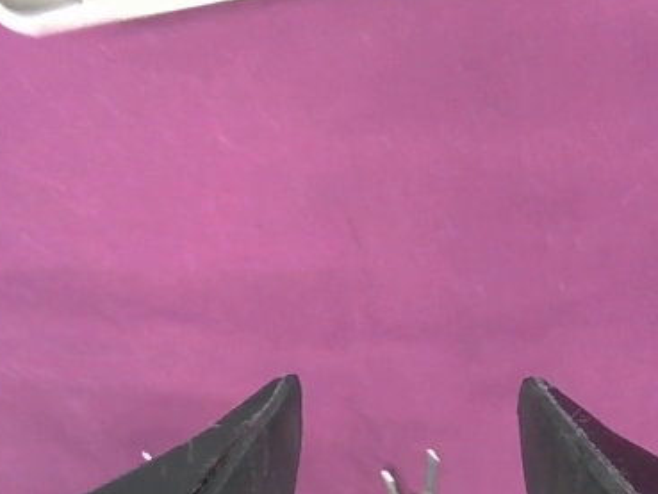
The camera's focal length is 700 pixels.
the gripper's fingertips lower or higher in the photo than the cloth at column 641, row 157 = lower
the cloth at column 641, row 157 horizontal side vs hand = right
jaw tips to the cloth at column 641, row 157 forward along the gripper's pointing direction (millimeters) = 122
